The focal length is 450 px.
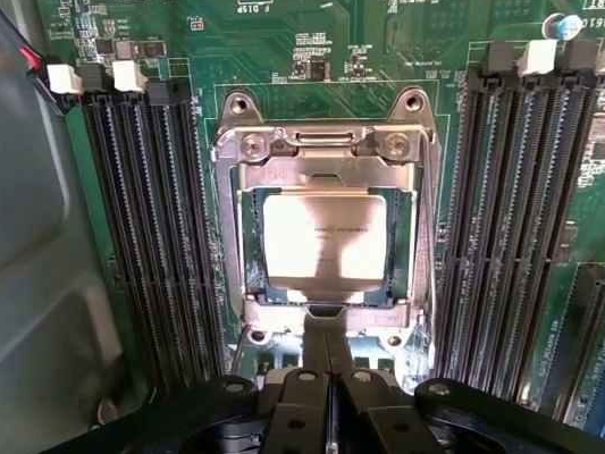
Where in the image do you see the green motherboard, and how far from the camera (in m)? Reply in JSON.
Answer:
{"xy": [378, 19], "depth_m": 0.135}

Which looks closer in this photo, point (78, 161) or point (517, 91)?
point (517, 91)

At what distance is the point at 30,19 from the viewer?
138mm

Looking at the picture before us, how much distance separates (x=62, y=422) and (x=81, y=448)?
10.6cm

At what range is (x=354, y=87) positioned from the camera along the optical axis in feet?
0.472

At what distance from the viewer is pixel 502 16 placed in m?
0.132

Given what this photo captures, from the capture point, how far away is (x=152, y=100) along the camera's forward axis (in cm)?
13.1

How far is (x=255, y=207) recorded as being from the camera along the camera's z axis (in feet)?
0.520

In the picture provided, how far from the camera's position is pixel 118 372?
0.203 metres

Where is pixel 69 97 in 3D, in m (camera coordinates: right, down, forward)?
(-0.074, -0.041, 0.139)

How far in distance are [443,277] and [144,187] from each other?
11.5 centimetres

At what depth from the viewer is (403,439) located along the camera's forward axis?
0.082m

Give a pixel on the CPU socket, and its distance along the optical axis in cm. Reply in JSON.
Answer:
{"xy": [228, 225], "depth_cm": 16.5}

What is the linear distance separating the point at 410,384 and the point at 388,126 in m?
0.114

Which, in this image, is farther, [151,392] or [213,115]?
[151,392]

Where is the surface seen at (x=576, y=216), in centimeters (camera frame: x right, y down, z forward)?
(9.5, -0.4, 15.7)

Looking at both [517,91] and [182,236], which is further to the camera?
[182,236]

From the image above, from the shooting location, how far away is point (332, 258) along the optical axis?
0.531 feet

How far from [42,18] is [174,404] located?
129mm
